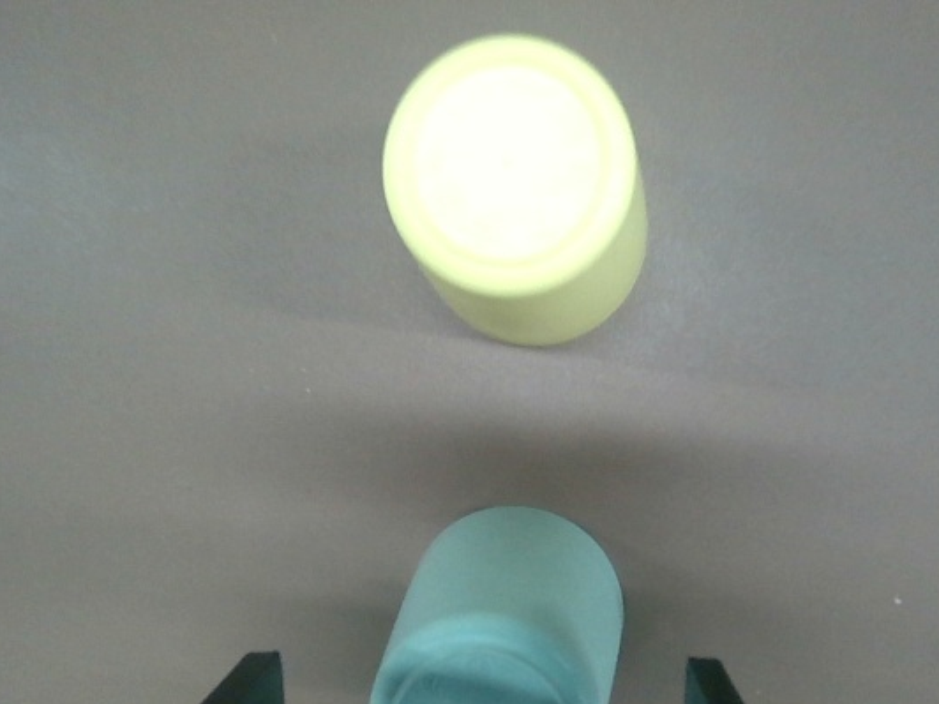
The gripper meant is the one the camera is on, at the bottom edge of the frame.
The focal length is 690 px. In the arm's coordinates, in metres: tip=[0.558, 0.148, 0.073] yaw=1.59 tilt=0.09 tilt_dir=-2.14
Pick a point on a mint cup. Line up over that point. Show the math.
Mint cup: pixel (516, 602)
Going straight down, the gripper lands at: (490, 674)
Offset right in the picture ≈ 0.005 m
Offset up in the picture ≈ 0.015 m
Picture right, in the arm's axes = (cos(yaw), sin(yaw)) = (cos(1.59), sin(1.59)) = (-0.019, 1.000)
Picture up, in the arm's axes = (-sin(yaw), cos(yaw)) = (-1.000, -0.019)
Move = offset right * picture right + offset up * picture up = 0.005 * (-0.019, 1.000) + 0.015 * (-1.000, -0.019) = (-0.015, 0.005) m
Goal = tip + move = (0.558, 0.148) + (-0.015, 0.005) = (0.543, 0.153) m
Distance to move = sqrt((-0.015)^2 + 0.005^2) = 0.016 m
Lined up before moving (within 0.02 m)? 0.016 < 0.02, so yes
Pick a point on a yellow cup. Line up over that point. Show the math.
Yellow cup: pixel (516, 186)
Going straight down, the gripper lands at: (490, 674)
Offset right in the picture ≈ 0.008 m
Offset up in the picture ≈ 0.113 m
Picture right, in the arm's axes = (cos(yaw), sin(yaw)) = (cos(1.59), sin(1.59)) = (-0.019, 1.000)
Picture up, in the arm's axes = (-sin(yaw), cos(yaw)) = (-1.000, -0.019)
Move = offset right * picture right + offset up * picture up = 0.008 * (-0.019, 1.000) + 0.113 * (-1.000, -0.019) = (-0.113, 0.006) m
Goal = tip + move = (0.558, 0.148) + (-0.113, 0.006) = (0.445, 0.154) m
Distance to move = sqrt((-0.113)^2 + 0.006^2) = 0.113 m
Lined up before moving (within 0.02 m)? 0.113 >= 0.02, so no
